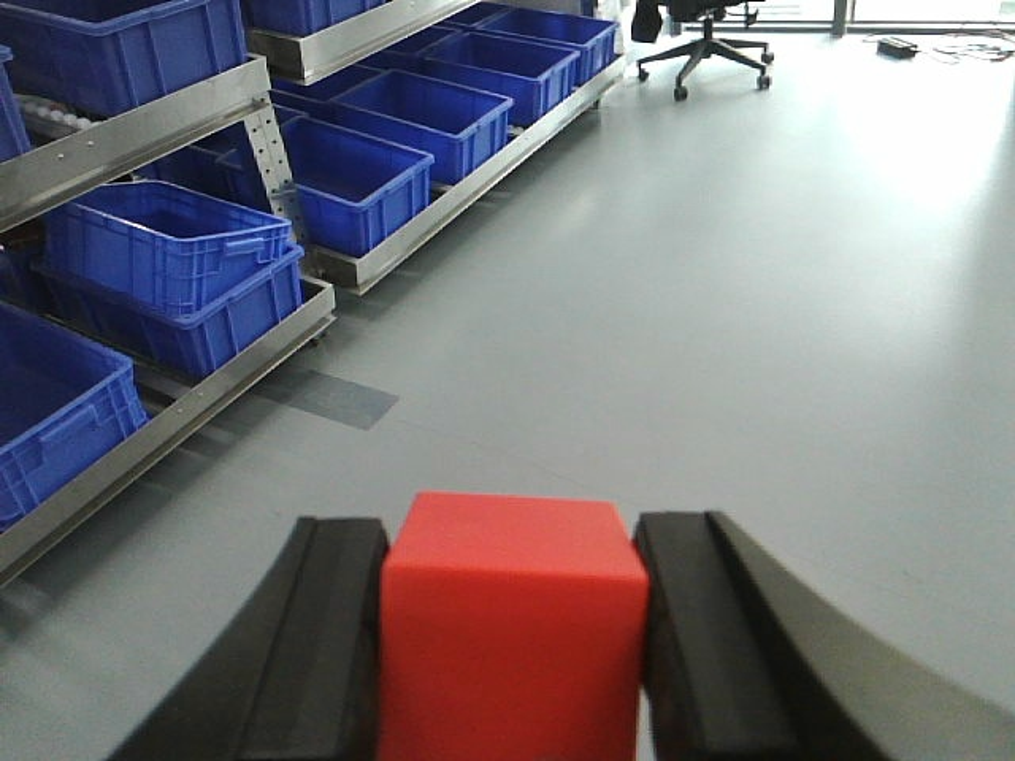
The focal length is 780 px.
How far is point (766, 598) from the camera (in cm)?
8.8
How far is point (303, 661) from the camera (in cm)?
8.4
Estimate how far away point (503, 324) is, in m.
2.086
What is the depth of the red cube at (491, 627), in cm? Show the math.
Real size ≈ 3.3 cm
Endpoints: (379, 625), (644, 632)
Size in pixels = √((644 - 379)² + (632 - 625)²) = 265 px
Depth = focal length × real size / size in pixels = 780 × 3.3 / 265 = 9.7 cm
